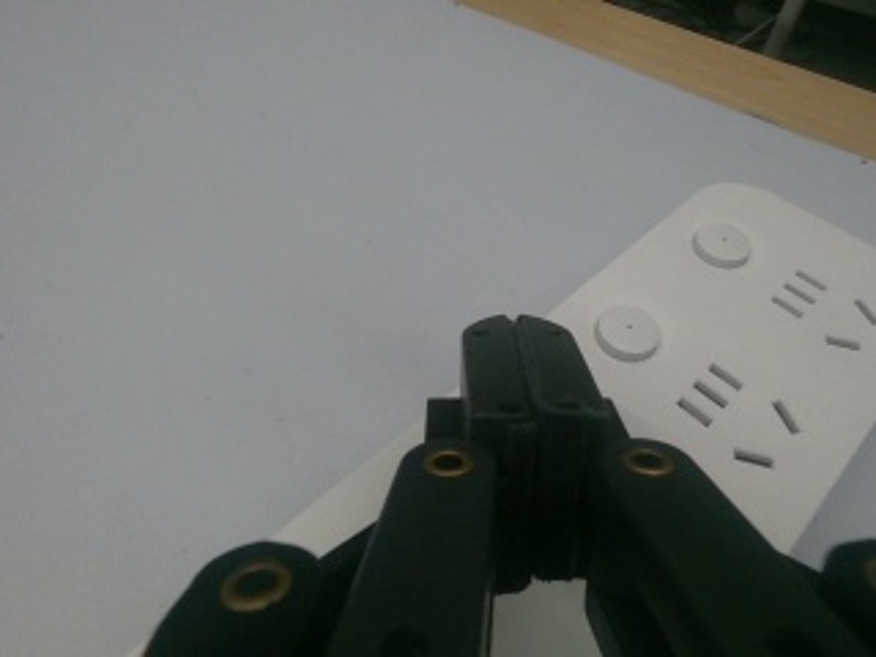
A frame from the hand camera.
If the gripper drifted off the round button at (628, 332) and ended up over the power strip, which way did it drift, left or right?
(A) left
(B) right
(B) right
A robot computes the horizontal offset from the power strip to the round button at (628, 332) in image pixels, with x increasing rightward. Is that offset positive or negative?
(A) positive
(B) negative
(B) negative
